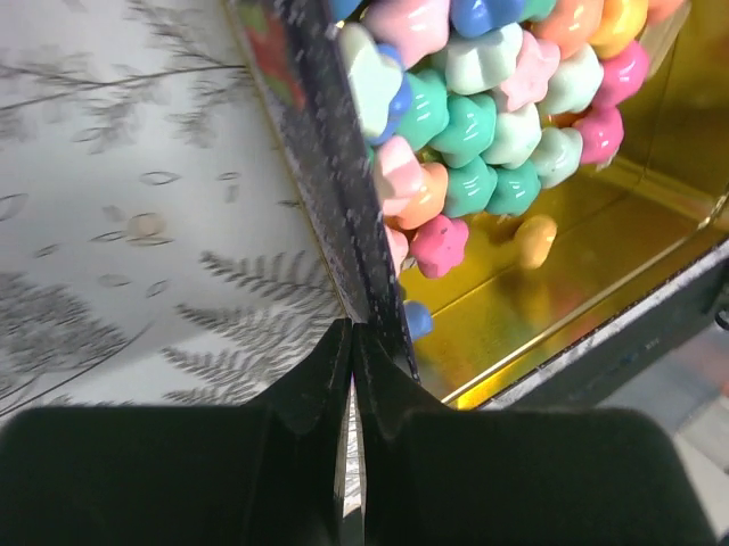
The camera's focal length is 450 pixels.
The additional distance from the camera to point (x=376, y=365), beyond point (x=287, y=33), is 3.0 centimeters.
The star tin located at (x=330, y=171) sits 8.9 centimeters from the camera.
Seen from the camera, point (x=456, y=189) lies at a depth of 14.1 centimeters.
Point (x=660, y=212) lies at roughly 20.1 centimeters from the camera.
